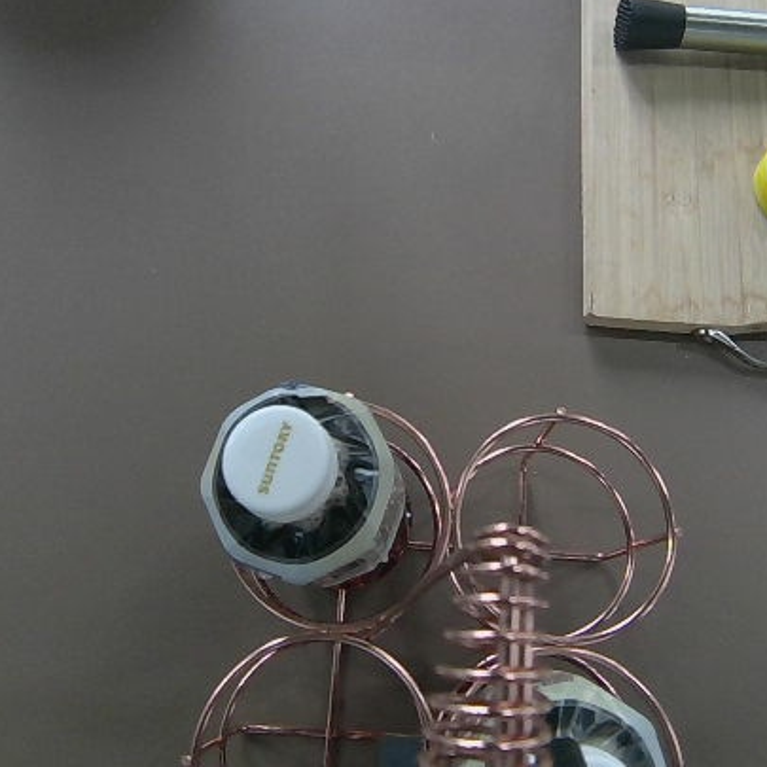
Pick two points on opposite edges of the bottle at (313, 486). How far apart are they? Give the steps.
Physical size ≈ 6.4 cm
Edge pixels: (217, 529), (388, 453)
Size in the image = sqrt((388 - 217)^2 + (529 - 453)^2) = 187 px
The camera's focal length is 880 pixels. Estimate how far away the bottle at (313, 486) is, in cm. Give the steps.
Distance = focal length * physical size / size in the image = 880 * 6.4 / 187 = 30.1 cm
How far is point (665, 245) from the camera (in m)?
0.487
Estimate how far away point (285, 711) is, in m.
0.413
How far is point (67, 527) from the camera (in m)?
0.435
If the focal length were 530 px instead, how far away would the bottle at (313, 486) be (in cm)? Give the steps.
Distance = focal length * physical size / size in the image = 530 * 6.4 / 187 = 18.1 cm
